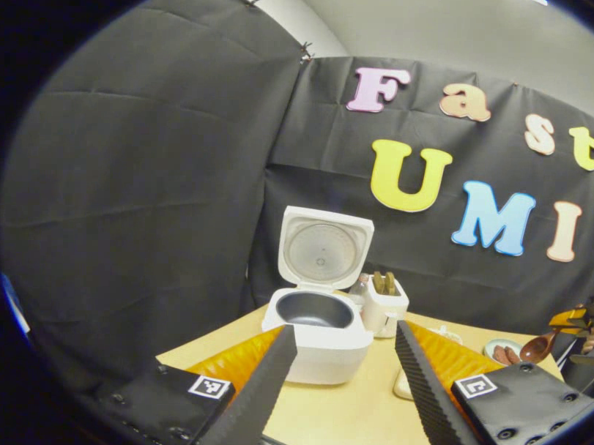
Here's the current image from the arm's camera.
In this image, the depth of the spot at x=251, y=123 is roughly 103.9 cm.
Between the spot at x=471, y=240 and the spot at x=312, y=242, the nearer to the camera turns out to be the spot at x=312, y=242.
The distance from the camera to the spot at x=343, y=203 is 105.8 cm.
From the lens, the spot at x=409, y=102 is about 87.8 cm away.
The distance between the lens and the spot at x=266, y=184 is 124.4 cm.
